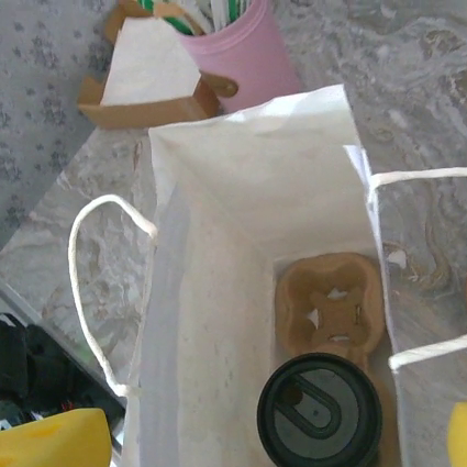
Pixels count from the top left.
Input: Suppose both were swapped for identical balls at the same spots. Which ball would appear tinier, the brown pulp carrier at (330, 302) or the takeout coffee at (318, 419)?
Output: the brown pulp carrier
Input: Does the takeout coffee at (318, 419) fail to be nearer the lens than the brown pulp carrier at (330, 302)?
Output: no
